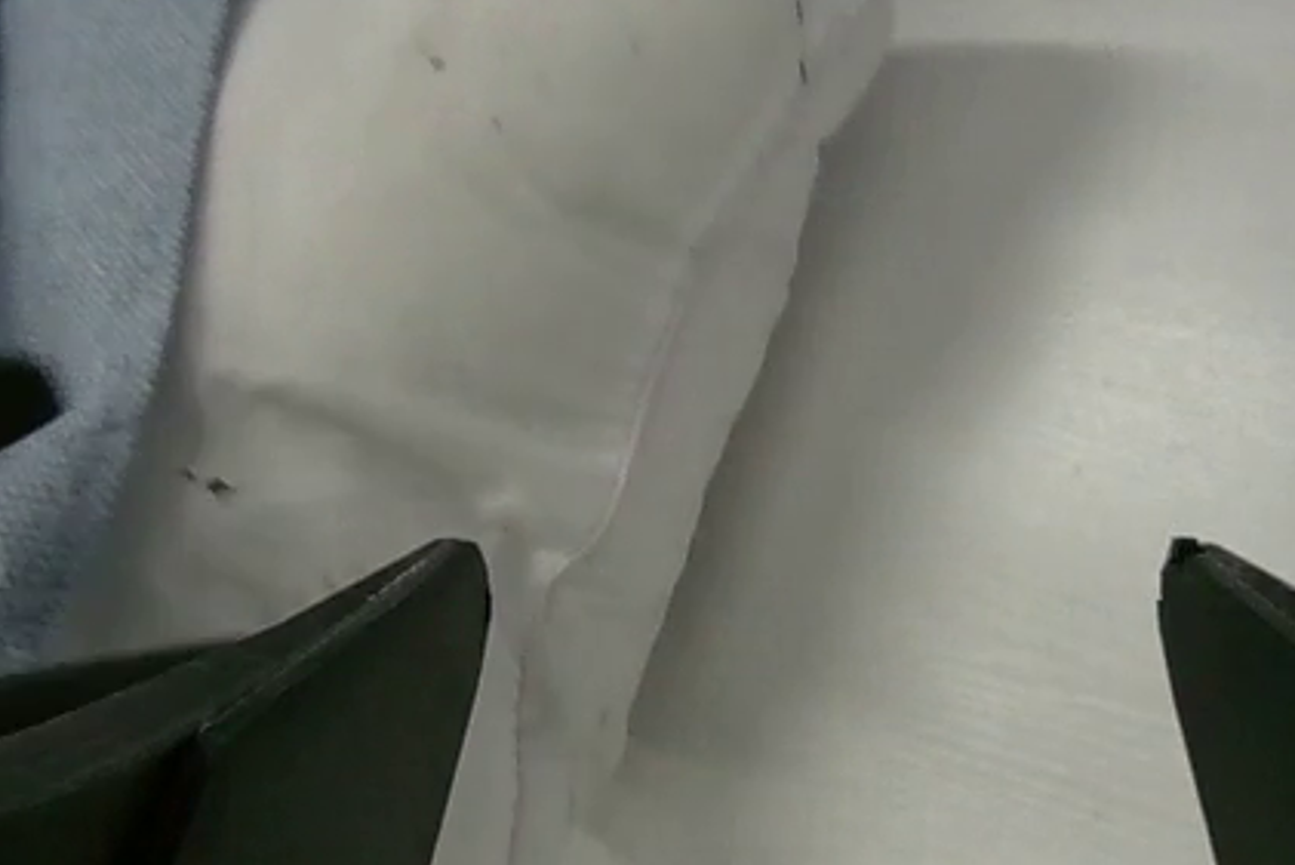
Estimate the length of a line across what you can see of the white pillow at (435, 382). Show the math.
True size: about 13.7 cm
Opposite edges: (188, 289), (707, 484)
Size in the image = sqrt((707 - 188)^2 + (484 - 289)^2) = 554 px
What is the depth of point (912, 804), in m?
0.330
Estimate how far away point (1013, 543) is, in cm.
33.5
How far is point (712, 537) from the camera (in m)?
0.384
